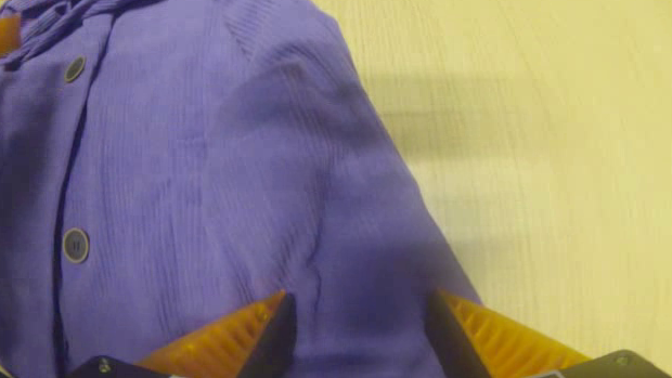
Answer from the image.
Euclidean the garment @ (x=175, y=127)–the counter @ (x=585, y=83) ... 24.3 centimeters
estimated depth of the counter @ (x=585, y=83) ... 16.4 centimeters
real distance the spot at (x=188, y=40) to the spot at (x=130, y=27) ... 6.1 centimeters
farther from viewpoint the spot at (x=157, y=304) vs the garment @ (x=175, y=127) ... The garment @ (x=175, y=127)
